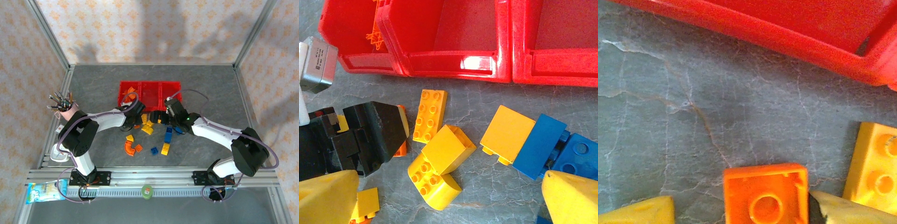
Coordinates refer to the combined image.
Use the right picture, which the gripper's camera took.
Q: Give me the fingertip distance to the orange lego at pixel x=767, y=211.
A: Approximately 1.3cm.
